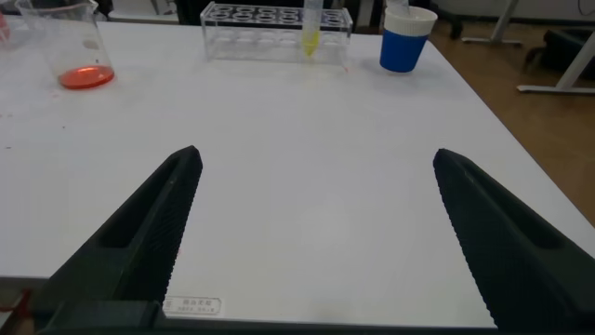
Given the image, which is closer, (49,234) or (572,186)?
(49,234)

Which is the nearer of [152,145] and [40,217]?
[40,217]

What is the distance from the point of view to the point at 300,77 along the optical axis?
479mm

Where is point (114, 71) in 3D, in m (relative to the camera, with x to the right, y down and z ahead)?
(-0.285, -0.157, 0.472)

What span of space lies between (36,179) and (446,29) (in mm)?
3456

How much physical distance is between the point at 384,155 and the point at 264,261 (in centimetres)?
18.8

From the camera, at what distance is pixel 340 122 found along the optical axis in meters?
0.392

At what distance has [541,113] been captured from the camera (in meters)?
1.856

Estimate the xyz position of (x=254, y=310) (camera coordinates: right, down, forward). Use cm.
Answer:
(-2.9, 9.9, 21.4)

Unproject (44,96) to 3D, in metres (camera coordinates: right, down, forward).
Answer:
(-0.344, -0.102, 0.409)

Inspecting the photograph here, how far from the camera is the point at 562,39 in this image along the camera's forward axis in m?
2.204

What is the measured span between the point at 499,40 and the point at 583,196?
196.3 cm

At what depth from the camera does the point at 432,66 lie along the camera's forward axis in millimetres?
530

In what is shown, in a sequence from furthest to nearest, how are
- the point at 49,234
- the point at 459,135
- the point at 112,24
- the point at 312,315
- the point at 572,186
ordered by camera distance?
the point at 572,186
the point at 112,24
the point at 459,135
the point at 49,234
the point at 312,315

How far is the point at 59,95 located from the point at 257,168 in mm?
317

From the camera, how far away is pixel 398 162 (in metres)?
0.341

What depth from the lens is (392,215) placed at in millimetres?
283

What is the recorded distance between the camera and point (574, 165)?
4.950ft

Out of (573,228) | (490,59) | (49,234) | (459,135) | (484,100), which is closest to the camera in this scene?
(49,234)

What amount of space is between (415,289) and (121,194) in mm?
275

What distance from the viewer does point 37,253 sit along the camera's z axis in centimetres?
24.0

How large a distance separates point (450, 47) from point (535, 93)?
807 mm
